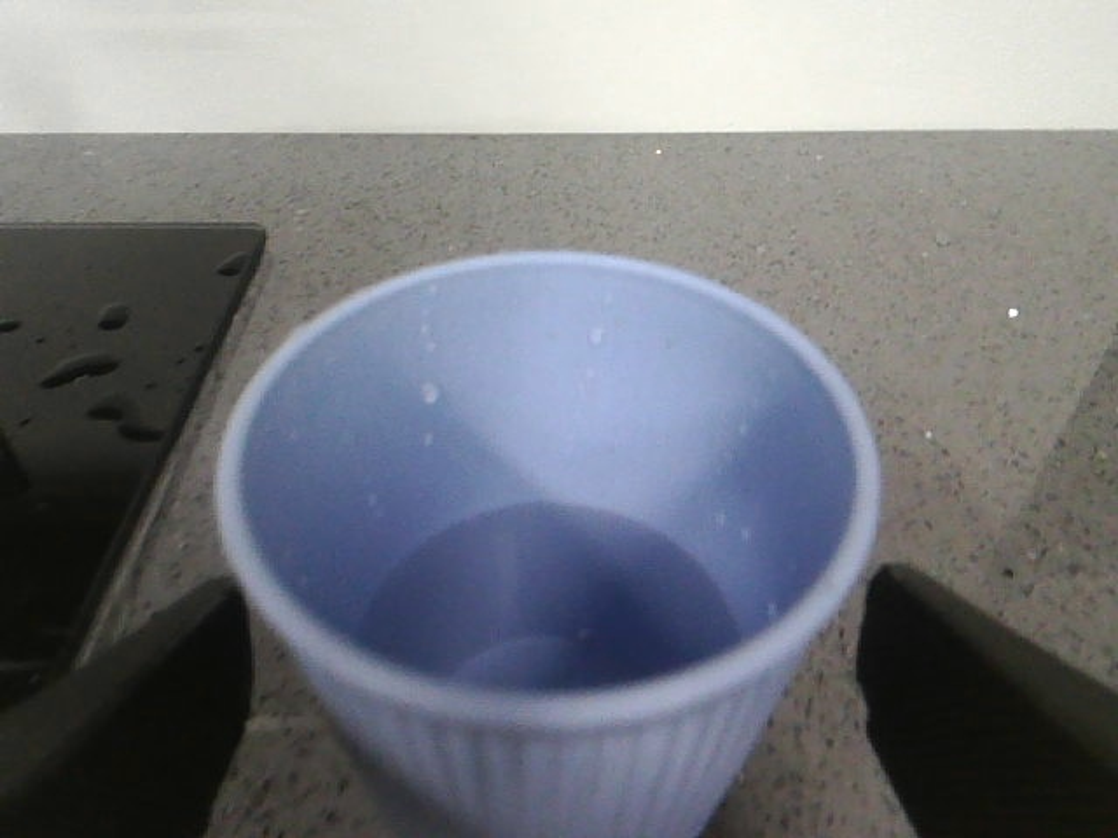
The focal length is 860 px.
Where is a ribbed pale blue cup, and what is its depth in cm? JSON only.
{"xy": [463, 391], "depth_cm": 15.2}
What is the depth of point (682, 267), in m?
0.35
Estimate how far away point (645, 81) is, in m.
0.42
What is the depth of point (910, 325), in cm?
32.4
